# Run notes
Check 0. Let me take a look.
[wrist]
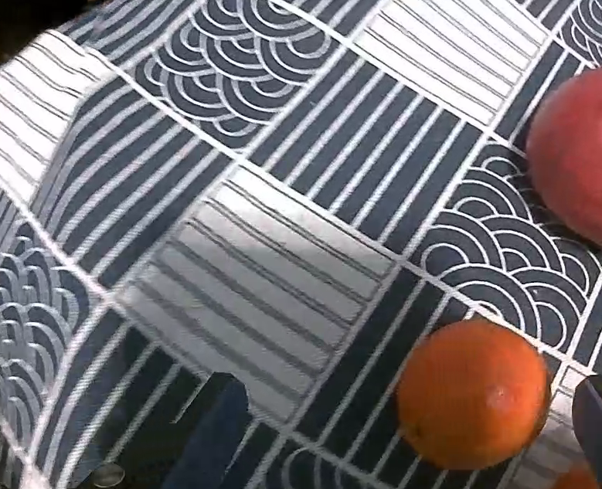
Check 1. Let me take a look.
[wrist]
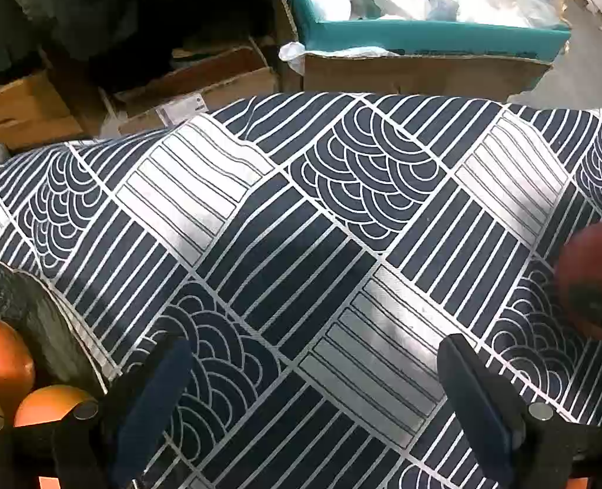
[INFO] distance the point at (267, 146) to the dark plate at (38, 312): 18.0 centimeters
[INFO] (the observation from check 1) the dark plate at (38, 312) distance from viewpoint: 18.4 centimeters
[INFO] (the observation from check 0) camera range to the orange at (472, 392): 11.5 centimeters
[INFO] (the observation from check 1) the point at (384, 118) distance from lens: 20.7 centimeters
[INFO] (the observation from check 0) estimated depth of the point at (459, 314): 16.3 centimeters
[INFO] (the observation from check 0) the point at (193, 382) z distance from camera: 14.9 centimeters
